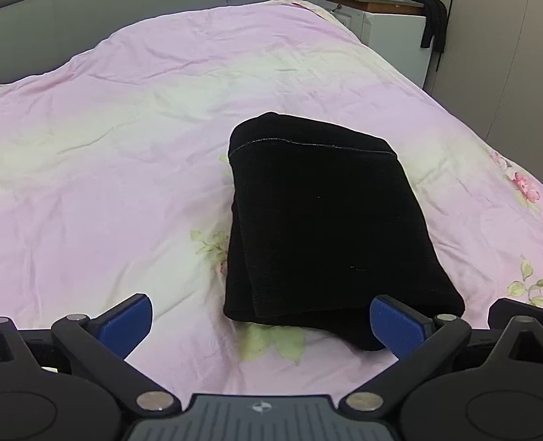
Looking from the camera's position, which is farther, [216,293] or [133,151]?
[133,151]

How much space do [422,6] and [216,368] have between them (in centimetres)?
171.6

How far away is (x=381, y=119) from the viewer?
0.635 meters

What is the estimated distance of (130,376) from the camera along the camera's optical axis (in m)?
0.067

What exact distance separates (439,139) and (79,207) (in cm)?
62.4

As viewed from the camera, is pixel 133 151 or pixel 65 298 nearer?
pixel 65 298

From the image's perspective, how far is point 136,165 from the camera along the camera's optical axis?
529 millimetres

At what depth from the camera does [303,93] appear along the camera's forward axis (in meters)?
0.669

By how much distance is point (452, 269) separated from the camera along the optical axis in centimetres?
40.2

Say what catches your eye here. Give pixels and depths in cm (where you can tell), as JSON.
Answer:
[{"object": "pink floral bedspread", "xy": [67, 179], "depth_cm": 50.4}, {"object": "white nightstand", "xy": [393, 23], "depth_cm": 135.9}, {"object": "black pants", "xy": [320, 228]}]

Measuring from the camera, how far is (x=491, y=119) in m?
1.600

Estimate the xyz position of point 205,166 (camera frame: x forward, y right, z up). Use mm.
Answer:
(503, -95, 79)

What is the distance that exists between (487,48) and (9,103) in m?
2.019

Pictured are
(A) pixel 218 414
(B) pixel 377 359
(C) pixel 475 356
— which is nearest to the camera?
(A) pixel 218 414

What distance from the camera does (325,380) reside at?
11.73 inches

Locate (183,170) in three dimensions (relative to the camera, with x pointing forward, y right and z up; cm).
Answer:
(51.1, -13.0, 7.4)

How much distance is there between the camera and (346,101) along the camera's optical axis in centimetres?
66.6

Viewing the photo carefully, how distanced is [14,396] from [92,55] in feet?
3.236
